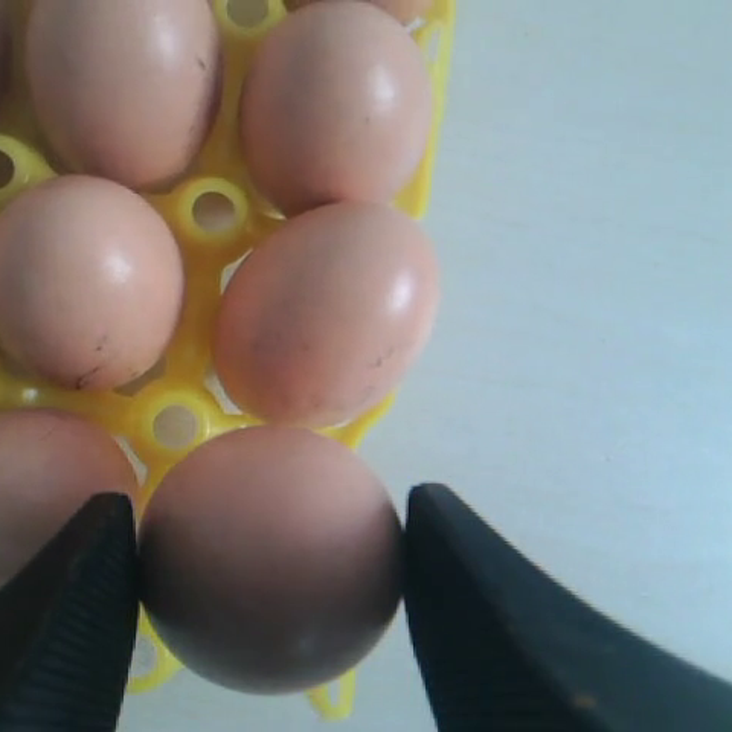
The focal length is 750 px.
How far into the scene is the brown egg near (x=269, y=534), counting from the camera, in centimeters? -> 10.2 cm.
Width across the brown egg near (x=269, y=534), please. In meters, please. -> 0.038 m.
